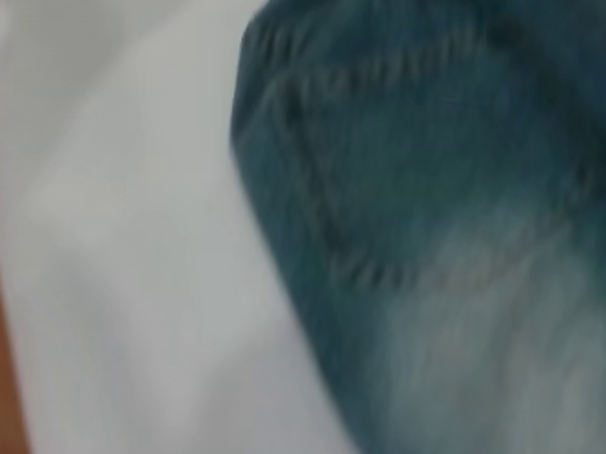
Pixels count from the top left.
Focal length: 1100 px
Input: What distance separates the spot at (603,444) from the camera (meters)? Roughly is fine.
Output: Approximately 0.36m
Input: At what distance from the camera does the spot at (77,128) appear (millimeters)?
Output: Approximately 549mm
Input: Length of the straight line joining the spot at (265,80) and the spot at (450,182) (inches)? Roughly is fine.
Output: Approximately 5in
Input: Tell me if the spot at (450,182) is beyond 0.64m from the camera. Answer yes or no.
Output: No
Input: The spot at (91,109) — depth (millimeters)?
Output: Approximately 553mm
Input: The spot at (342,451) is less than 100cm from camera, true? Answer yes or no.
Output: Yes
